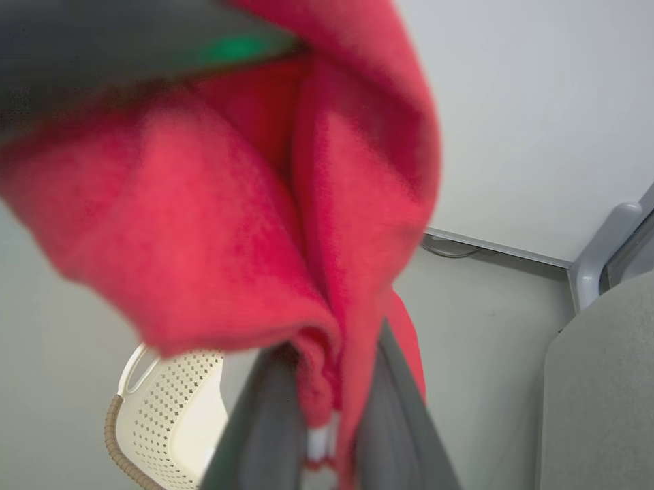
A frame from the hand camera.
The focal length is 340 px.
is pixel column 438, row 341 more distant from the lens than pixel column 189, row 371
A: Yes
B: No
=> A
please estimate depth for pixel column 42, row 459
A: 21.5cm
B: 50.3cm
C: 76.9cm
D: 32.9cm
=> B
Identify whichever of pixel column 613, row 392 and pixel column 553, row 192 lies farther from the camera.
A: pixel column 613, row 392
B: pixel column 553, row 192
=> B
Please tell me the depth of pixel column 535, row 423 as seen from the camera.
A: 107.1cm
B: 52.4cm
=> B
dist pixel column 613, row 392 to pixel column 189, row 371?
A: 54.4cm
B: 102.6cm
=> A
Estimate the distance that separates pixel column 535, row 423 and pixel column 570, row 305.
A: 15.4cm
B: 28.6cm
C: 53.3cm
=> B
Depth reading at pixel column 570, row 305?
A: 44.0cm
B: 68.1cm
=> B
